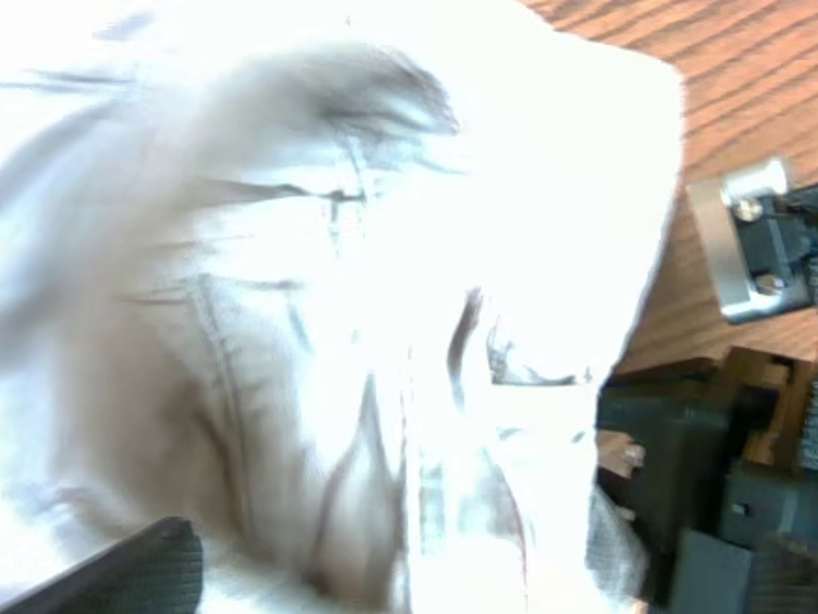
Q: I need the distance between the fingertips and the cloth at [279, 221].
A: 11.7cm.
